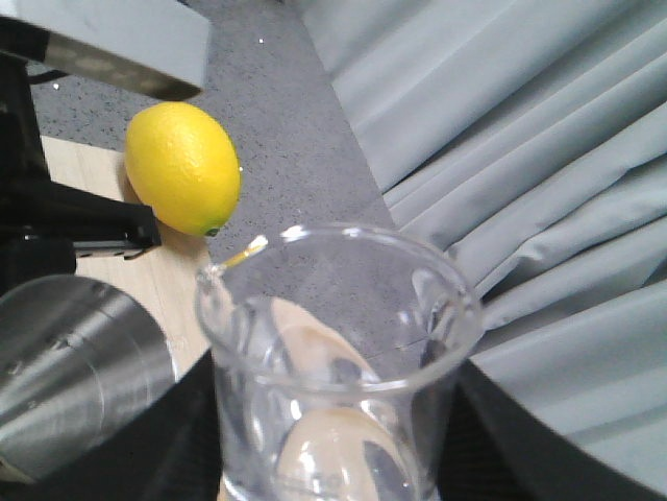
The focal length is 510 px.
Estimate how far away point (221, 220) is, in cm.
31.4
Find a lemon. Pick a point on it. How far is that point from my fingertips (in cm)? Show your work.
Where the fingertips would meet: pixel (340, 378), depth: about 11.7 cm
Lemon: pixel (181, 162), depth: about 29.2 cm
Forward = object depth - fingertip depth = 29.2 - 11.7 = 17.5 cm
Right of the fingertips: about -8.9 cm
Down from the fingertips: about -7.6 cm
Distance = sqrt(forward^2 + right^2 + down^2) = sqrt(17.5^2 + (-8.9)^2 + (-7.6)^2) = 21.1 cm
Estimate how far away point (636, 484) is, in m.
0.064
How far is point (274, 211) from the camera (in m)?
0.469
